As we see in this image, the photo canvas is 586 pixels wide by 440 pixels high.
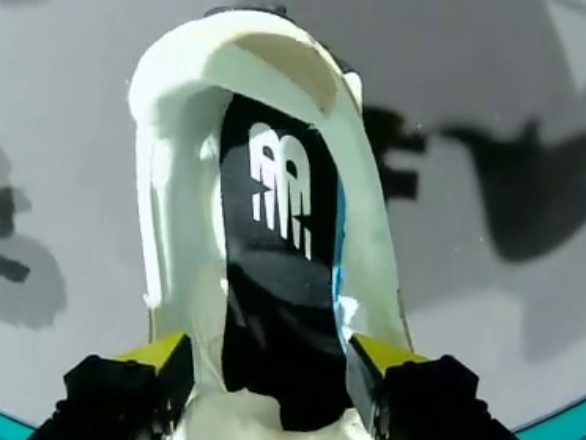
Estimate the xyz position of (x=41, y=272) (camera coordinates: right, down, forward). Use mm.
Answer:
(-213, 45, 223)

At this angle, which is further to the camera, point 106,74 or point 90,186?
point 90,186

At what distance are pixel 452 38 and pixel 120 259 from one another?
0.845 feet

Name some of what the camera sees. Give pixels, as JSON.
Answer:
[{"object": "shoe", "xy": [170, 201]}]

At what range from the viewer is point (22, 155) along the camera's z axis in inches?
7.68

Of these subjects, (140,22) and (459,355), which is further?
(459,355)

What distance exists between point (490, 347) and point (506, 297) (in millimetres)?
45

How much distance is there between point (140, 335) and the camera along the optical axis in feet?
0.749

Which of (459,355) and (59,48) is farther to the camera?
(459,355)

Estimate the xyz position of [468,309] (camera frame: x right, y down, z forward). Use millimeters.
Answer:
(122, 63, 203)

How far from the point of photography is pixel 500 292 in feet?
0.651

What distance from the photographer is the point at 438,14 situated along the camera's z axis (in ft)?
0.505

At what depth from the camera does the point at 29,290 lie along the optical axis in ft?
0.757

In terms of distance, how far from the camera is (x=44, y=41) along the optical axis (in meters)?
0.169

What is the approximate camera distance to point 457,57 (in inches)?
6.31

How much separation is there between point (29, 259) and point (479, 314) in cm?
36.2

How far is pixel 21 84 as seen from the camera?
0.179 metres
